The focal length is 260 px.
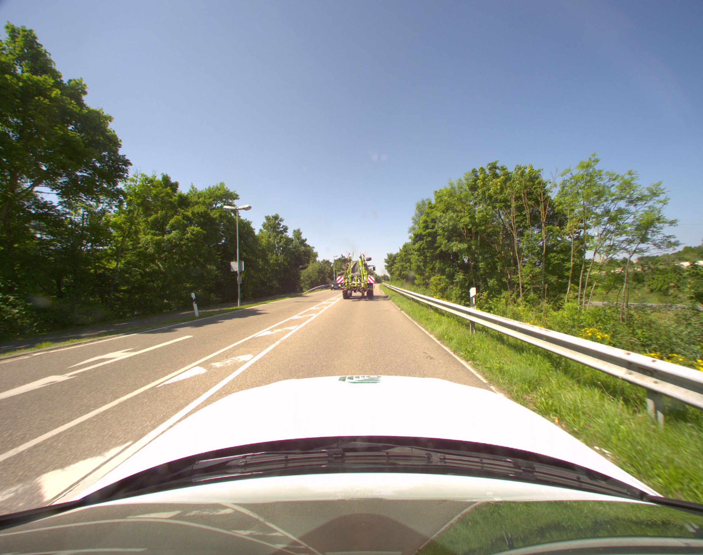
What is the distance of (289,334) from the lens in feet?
23.6

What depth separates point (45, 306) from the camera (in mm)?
11021

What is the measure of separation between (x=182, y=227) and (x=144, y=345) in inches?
628

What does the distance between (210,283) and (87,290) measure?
9.97 meters

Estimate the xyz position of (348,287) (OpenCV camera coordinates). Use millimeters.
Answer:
(-531, 778, 17602)

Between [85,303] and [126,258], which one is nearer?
[85,303]

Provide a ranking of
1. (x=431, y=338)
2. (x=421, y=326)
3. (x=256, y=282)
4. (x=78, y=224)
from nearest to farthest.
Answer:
(x=431, y=338) → (x=421, y=326) → (x=78, y=224) → (x=256, y=282)

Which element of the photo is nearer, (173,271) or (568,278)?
(568,278)

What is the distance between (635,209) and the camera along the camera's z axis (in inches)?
388

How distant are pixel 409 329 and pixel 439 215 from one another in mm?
11898

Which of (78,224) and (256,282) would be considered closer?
(78,224)

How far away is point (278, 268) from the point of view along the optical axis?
3441cm

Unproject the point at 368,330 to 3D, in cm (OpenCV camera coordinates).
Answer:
(36, 154, 752)

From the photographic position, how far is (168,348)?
19.3 feet

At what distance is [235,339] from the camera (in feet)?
21.6

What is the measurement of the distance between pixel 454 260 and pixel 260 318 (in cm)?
1684

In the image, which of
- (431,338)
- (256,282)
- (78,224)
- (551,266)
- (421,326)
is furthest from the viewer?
(256,282)

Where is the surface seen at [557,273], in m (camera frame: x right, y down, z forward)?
(11.15, -0.13, 14.57)

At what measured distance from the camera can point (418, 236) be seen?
2238 centimetres

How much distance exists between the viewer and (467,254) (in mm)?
16990

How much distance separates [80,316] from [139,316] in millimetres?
3058

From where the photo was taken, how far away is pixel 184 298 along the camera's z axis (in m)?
18.6

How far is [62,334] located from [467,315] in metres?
14.5
